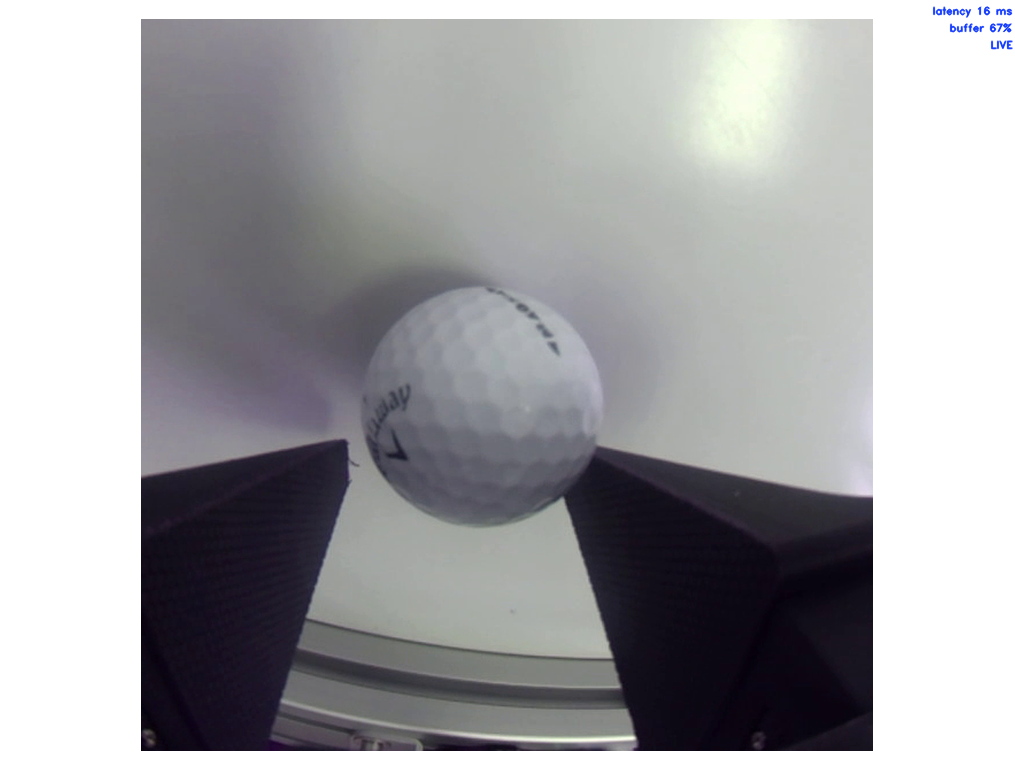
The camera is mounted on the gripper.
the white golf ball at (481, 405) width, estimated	1.9 inches.
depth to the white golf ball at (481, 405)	3.8 inches.
